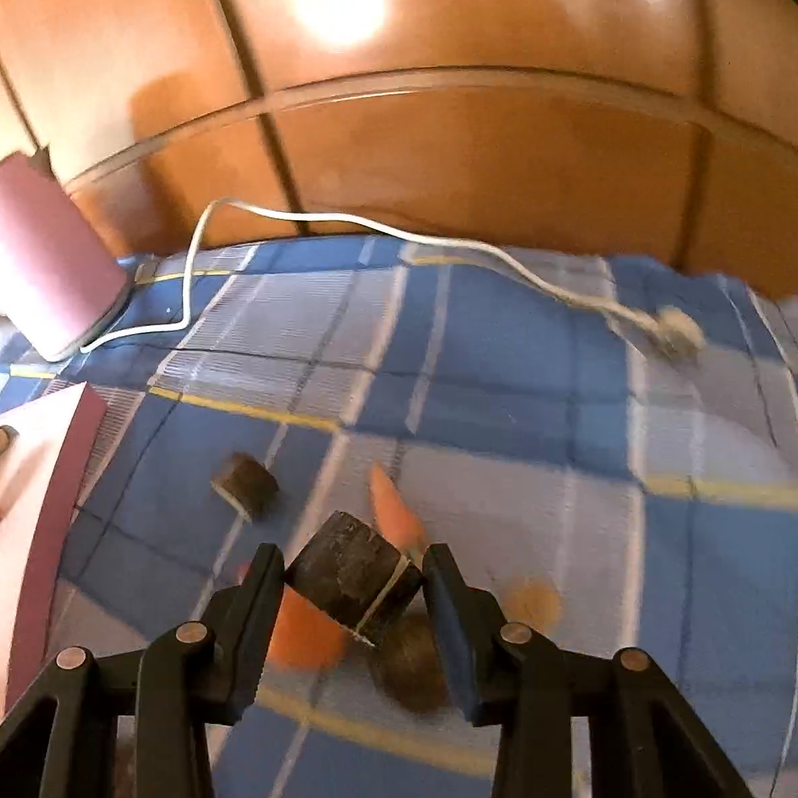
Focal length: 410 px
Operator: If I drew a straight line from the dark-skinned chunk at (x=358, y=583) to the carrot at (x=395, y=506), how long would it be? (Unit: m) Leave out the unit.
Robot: 0.097
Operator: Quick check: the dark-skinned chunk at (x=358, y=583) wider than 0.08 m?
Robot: no
